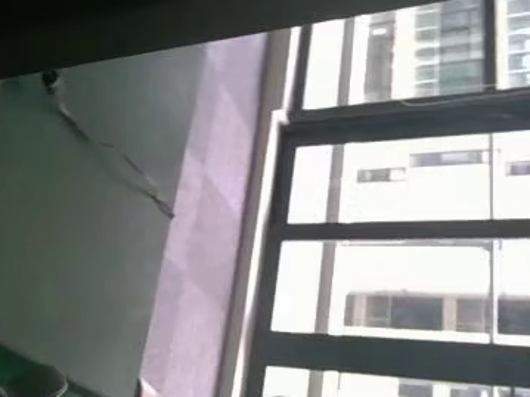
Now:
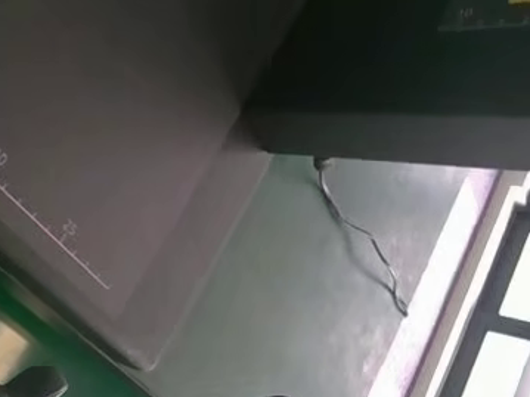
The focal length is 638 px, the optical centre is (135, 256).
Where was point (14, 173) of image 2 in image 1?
out of view
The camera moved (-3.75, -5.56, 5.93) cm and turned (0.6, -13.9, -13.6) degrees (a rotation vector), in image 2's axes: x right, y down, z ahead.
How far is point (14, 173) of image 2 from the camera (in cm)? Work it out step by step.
Match in image 1: out of view, so can't triangulate
Estimated depth ~ 24.4 cm
